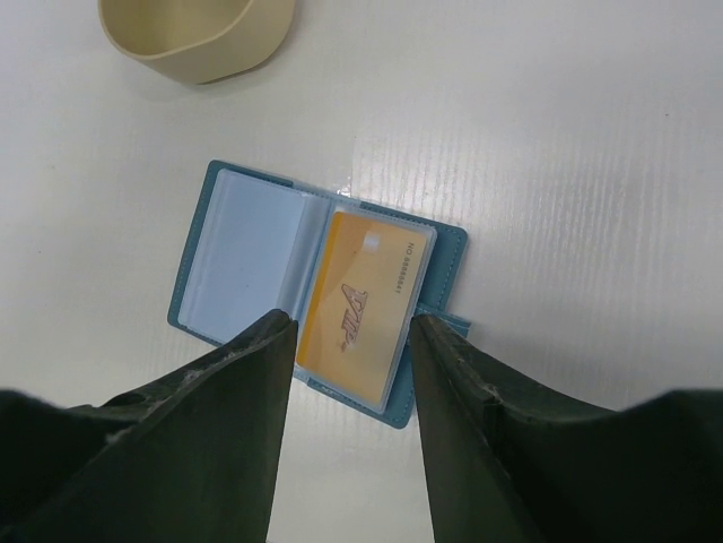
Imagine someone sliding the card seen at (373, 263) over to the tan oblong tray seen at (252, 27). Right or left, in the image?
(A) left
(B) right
(A) left
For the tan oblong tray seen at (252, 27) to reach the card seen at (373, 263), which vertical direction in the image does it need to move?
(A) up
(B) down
(B) down
